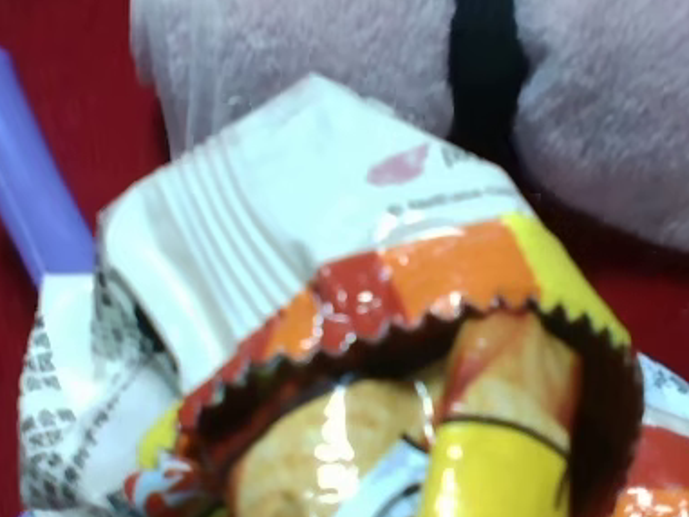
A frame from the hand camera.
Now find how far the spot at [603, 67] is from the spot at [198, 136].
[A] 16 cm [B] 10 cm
B
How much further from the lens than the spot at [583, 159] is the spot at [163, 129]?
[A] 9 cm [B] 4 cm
B
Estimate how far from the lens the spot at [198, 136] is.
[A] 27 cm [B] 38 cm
A
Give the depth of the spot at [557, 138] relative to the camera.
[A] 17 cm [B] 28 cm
B
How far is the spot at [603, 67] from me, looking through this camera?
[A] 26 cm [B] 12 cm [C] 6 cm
A
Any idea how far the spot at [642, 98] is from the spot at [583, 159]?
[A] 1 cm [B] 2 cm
B
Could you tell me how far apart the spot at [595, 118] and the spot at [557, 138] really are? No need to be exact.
1 cm
